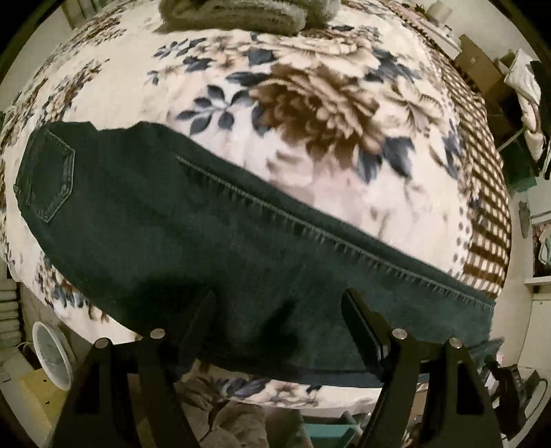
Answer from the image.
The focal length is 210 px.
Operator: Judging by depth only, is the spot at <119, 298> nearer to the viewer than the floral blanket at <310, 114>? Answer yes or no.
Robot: yes
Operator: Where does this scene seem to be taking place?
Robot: It looks like a bedroom, with a bed in the middle and clutter on the floor around it.
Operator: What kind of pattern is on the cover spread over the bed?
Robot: Large brown flowers with dark bluish leaves on a pale background
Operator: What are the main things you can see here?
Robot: Dark pants, a floral bed cover, folded grey fabric and black gripper parts
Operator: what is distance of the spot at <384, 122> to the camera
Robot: Somewhere near 8.8 in.
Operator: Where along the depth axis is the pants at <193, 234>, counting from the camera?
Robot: It's roughly 7.3 in from the lens.
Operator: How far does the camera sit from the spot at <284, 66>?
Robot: 8.6 in, roughly.
